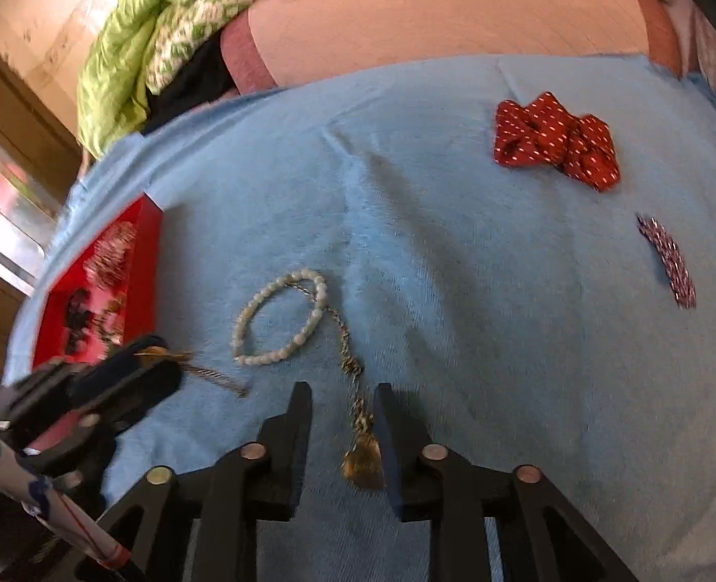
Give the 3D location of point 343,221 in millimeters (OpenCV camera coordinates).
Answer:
(-9, -45, 201)

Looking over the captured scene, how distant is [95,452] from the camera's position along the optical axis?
7.2cm

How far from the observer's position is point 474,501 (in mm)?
56

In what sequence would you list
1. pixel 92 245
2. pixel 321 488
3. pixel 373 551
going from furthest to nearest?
pixel 92 245 → pixel 321 488 → pixel 373 551

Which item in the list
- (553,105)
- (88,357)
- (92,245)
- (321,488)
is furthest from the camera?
(92,245)

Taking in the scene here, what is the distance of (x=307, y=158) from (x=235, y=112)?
0.265 metres

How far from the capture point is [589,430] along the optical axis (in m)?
0.096

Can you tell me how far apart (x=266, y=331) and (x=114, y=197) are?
1.544 feet

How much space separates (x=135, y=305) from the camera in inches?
7.92

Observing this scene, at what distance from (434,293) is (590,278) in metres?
0.087

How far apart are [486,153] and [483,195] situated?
0.046m

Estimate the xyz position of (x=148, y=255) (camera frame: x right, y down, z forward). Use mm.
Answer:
(-199, -37, 249)

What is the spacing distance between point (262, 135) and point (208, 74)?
332 millimetres

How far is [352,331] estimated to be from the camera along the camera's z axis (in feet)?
0.520

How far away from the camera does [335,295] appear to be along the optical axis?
173 mm

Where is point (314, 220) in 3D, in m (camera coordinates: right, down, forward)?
(-0.030, -0.049, 0.210)

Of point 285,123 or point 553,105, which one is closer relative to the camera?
point 553,105

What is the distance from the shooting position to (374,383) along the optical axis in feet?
0.461

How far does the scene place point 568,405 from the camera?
0.106 meters

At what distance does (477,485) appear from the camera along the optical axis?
0.064 m

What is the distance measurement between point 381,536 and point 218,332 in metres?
0.153

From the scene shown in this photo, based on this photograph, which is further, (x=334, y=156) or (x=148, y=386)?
(x=334, y=156)
